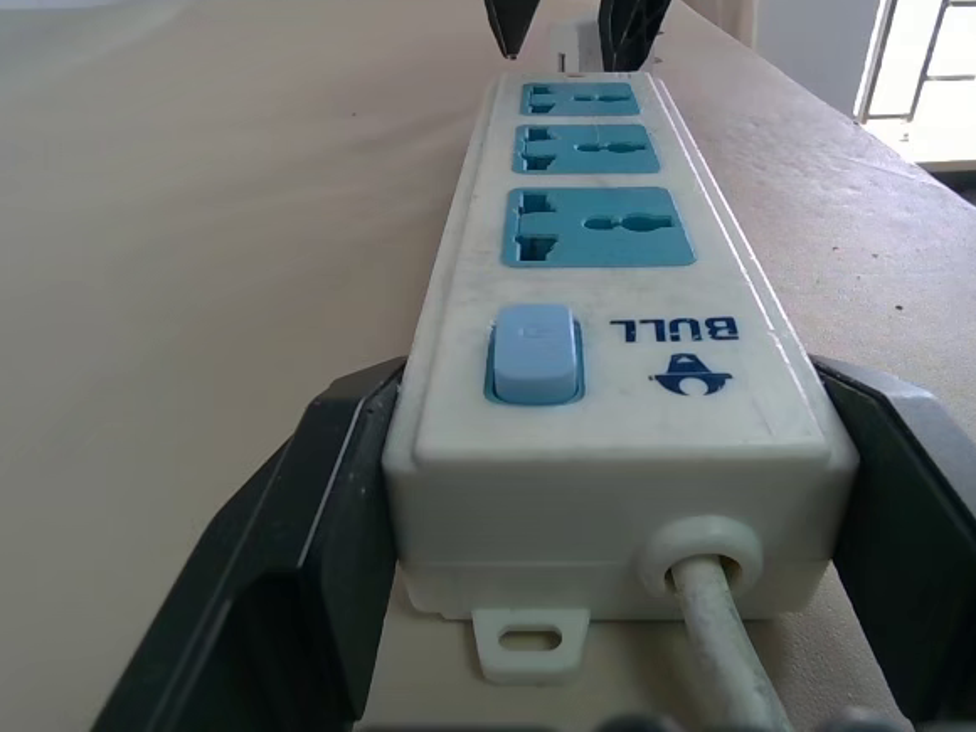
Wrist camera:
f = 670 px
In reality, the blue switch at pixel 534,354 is 1.1 centimeters wide.
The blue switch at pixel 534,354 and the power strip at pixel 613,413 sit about 1.3 centimeters from each other.
